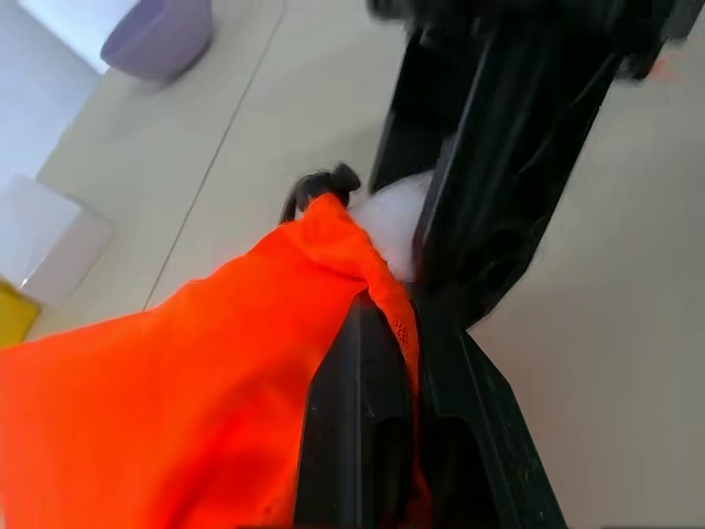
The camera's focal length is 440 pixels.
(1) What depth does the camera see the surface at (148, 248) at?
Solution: 31.8 cm
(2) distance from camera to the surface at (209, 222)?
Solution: 28.8 cm
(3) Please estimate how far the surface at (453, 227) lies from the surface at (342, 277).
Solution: 3.3 cm
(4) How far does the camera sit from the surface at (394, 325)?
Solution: 7.5 cm
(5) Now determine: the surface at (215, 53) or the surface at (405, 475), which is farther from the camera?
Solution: The surface at (215, 53)
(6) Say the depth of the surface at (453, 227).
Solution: 8.4 cm
